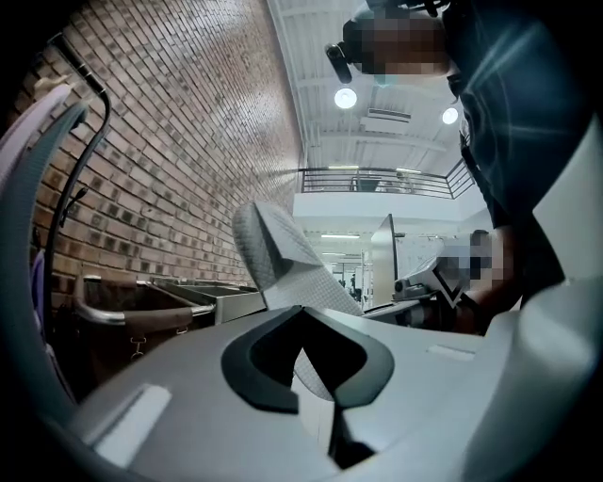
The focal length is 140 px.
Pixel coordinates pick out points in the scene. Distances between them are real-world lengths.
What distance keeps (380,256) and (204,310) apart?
1.843 meters

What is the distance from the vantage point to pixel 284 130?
2236 mm

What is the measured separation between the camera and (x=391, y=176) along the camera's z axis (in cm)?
325.5

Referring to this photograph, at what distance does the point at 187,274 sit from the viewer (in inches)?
26.39

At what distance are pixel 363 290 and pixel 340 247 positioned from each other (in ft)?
6.897

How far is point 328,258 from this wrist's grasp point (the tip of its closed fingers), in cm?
548.3

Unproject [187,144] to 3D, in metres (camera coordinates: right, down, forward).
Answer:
(-0.645, -0.539, 0.584)

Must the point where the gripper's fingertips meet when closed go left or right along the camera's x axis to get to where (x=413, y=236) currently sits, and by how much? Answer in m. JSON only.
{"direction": "right", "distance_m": 1.793}

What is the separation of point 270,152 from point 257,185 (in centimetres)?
66.7

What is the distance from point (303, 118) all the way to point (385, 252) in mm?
4072

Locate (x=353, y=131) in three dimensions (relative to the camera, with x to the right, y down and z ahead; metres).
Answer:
(1.660, -3.460, 3.740)

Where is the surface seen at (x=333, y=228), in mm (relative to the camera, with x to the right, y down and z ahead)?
(839, -307, 3729)

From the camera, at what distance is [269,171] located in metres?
1.787

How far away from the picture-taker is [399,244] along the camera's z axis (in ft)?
6.487

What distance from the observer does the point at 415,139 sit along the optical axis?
11.311 feet

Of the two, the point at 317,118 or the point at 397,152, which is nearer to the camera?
the point at 317,118

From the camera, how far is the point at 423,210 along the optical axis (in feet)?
8.912

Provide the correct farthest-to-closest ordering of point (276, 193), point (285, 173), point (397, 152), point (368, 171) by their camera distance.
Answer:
point (397, 152) → point (368, 171) → point (285, 173) → point (276, 193)

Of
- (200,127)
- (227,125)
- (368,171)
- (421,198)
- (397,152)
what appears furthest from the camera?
(397,152)

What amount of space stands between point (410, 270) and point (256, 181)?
8.103ft

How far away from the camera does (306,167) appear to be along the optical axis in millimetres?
3888

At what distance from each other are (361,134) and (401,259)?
13.702ft

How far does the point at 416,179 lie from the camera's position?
10.322ft

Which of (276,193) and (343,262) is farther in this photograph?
(343,262)

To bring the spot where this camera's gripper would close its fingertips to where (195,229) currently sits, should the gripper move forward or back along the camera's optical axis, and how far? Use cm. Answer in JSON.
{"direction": "forward", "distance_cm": 62.6}

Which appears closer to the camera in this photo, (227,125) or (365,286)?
(227,125)

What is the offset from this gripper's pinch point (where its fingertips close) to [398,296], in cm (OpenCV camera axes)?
(15.7, 4.3, 9.7)
